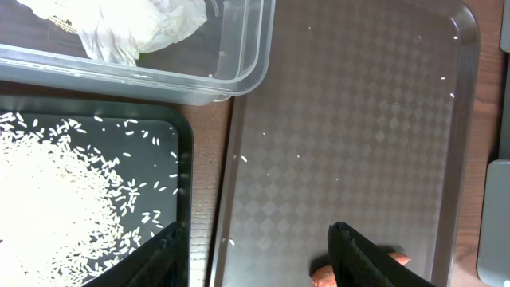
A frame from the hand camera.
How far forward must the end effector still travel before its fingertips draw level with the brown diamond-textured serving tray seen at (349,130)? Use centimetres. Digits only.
19.1

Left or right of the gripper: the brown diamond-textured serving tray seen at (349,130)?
right

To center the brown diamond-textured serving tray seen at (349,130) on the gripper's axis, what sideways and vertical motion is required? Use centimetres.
right: 10.2 / down: 3.9

